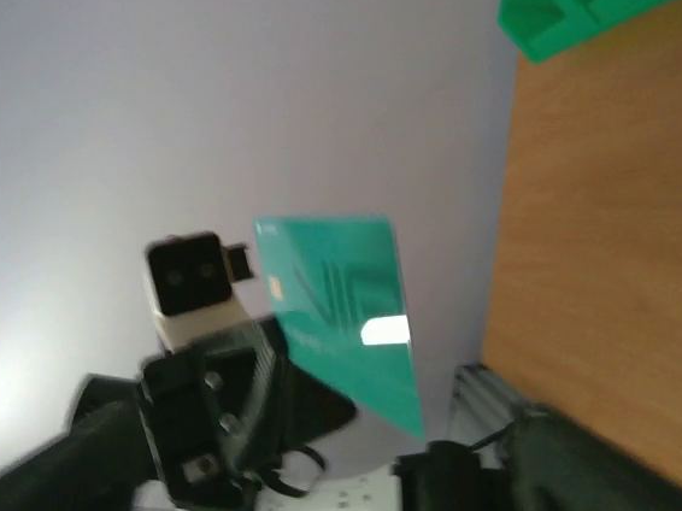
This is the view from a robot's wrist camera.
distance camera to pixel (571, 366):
467 mm
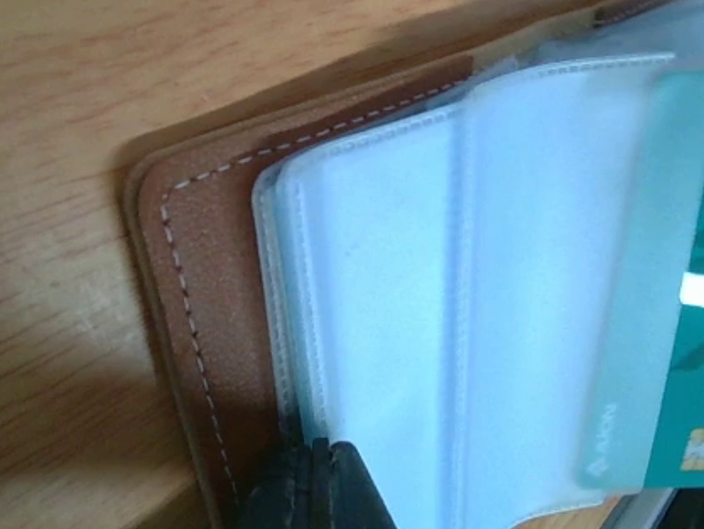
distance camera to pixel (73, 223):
66 mm
